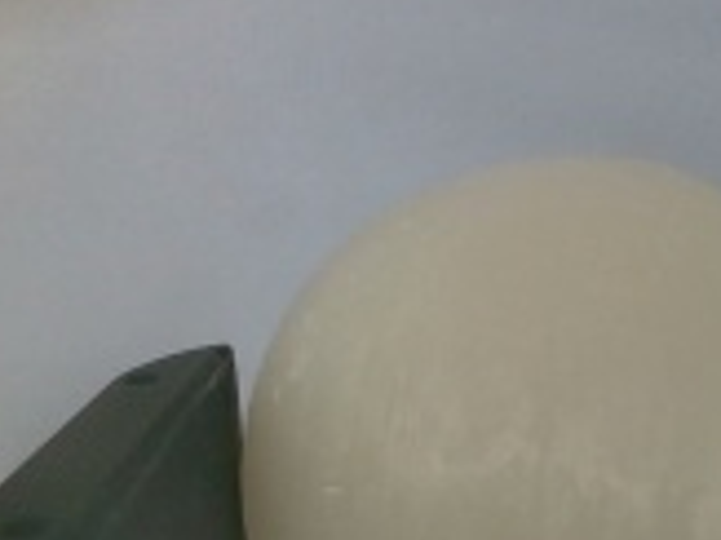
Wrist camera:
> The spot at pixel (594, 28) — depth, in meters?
roughly 0.157 m
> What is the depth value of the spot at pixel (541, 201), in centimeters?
roughly 8.4 cm
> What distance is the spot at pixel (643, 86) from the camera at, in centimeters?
roughly 15.0 cm
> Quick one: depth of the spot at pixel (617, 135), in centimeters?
roughly 14.7 cm
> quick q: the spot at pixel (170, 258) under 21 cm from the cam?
yes
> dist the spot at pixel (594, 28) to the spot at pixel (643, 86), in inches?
roughly 0.6 in
